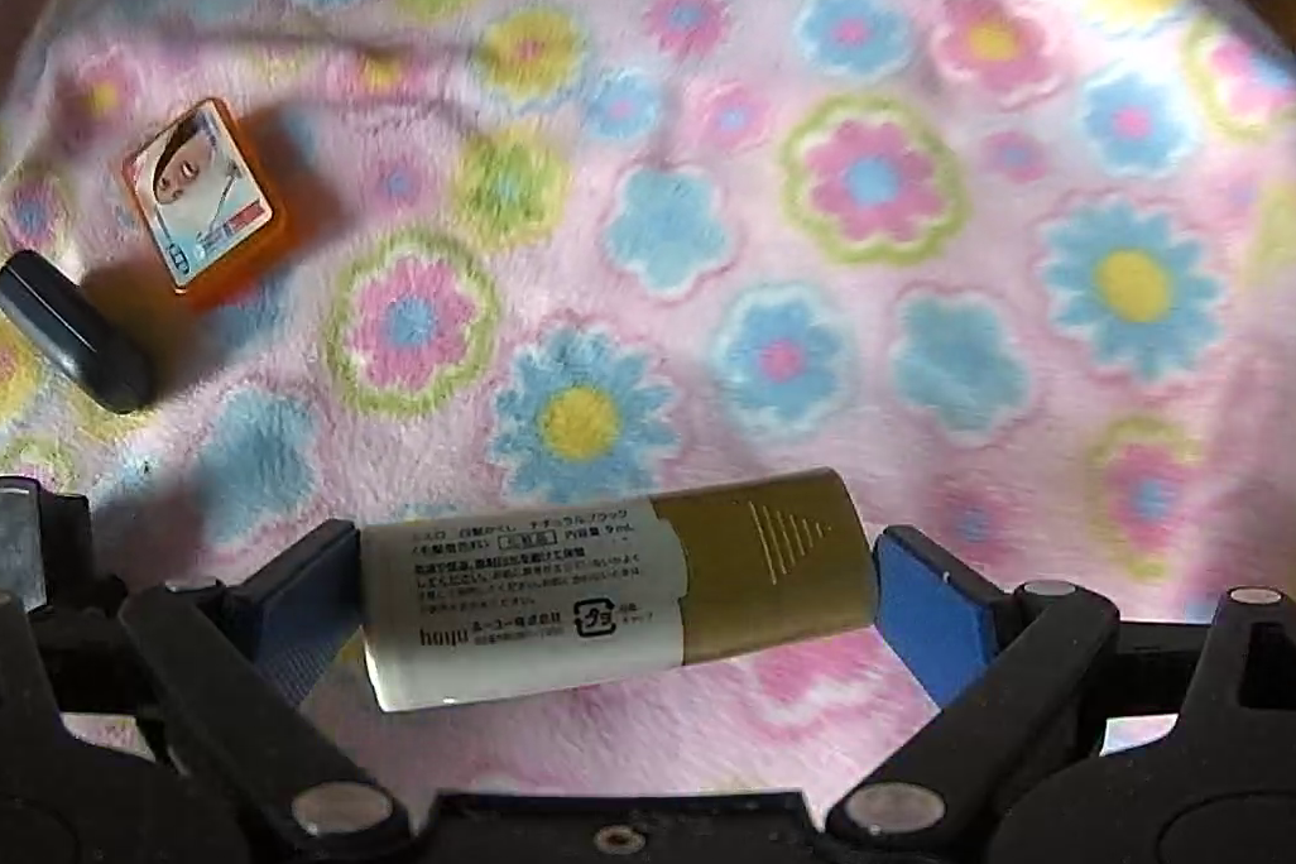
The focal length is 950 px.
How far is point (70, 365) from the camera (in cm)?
31.3
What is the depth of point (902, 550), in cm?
12.2
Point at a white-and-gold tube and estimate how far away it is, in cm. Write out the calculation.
Pixel: (620, 590)
Edge pixels: (605, 503), (627, 678)
Apparent span = sqrt((627 - 605)^2 + (678 - 503)^2) = 176 px
Real span ≈ 2.5 cm
Depth = focal length * real span / apparent span = 950 * 2.5 / 176 = 13.5 cm
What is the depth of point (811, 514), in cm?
13.6
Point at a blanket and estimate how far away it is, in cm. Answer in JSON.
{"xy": [853, 230], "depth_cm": 32.5}
